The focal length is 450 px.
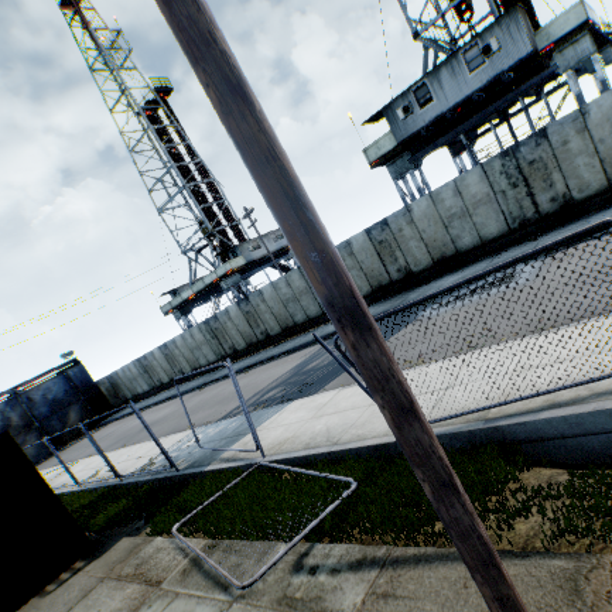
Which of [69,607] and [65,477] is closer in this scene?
[69,607]

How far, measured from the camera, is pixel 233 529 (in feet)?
23.5

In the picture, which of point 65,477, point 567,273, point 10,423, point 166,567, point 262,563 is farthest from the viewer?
point 10,423

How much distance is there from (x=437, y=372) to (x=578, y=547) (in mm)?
5308

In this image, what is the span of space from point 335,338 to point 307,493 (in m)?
2.71

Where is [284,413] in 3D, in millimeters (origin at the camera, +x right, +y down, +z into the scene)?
(-514, 2894, 11892)

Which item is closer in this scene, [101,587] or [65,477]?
[101,587]

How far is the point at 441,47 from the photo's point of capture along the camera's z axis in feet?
82.3

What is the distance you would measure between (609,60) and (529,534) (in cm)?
3004

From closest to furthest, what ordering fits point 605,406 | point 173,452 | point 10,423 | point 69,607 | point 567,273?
point 605,406
point 69,607
point 567,273
point 173,452
point 10,423

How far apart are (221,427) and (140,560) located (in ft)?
21.6

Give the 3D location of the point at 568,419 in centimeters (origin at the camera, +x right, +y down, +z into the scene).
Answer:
(314, 136, 494)

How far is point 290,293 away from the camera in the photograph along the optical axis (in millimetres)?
26082

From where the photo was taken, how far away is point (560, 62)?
61.3 feet

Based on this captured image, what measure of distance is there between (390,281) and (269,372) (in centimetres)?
721

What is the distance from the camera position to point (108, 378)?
44.4m

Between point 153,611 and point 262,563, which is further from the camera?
point 153,611

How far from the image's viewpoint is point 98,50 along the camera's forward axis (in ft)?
161

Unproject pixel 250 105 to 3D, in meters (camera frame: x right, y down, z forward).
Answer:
(-0.24, -0.94, 2.31)

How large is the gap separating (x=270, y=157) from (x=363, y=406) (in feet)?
24.5

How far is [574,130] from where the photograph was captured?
15072 millimetres

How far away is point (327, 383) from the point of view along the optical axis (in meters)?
13.3

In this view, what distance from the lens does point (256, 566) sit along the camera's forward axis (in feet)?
18.3
